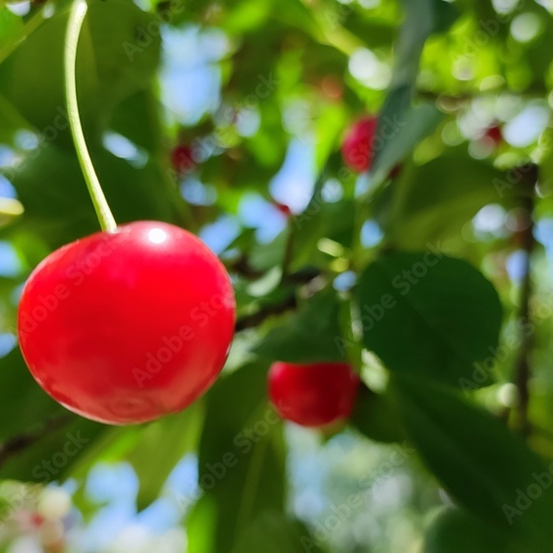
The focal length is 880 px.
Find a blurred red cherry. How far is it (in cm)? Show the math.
Pixel: (312, 392)
Endpoints: (268, 388), (355, 394)
Size in the image = √((355 − 268)² + (394 − 388)²) = 87 px
Actual size ≈ 2.0 cm
Depth = focal length × actual size / size in the image = 880 × 2.0 / 87 = 20.2 cm
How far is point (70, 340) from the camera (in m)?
0.134
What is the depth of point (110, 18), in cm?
18.2
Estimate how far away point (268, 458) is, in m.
0.227
